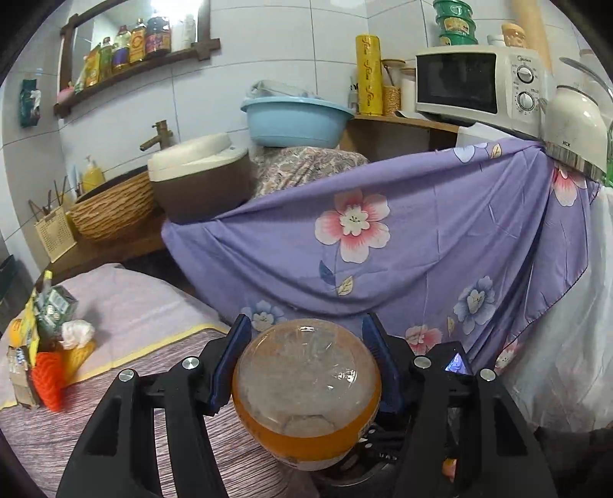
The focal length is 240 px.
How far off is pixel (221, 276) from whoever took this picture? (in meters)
0.546m
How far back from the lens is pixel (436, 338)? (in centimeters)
53.3cm
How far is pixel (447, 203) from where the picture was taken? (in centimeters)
39.6cm
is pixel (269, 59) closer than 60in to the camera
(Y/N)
Y
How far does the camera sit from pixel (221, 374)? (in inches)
2.9in
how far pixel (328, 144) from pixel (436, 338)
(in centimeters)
61.3cm
